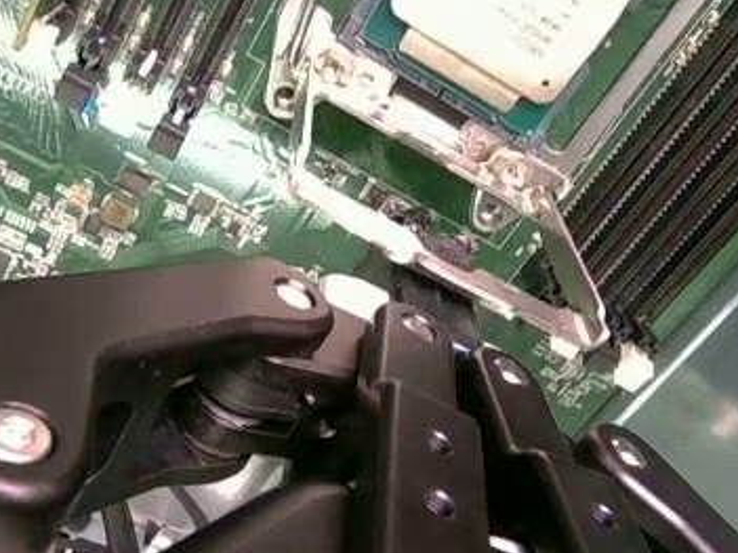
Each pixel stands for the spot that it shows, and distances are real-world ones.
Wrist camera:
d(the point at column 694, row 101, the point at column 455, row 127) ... 5 cm
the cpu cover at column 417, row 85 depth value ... 18 cm
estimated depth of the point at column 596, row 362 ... 20 cm
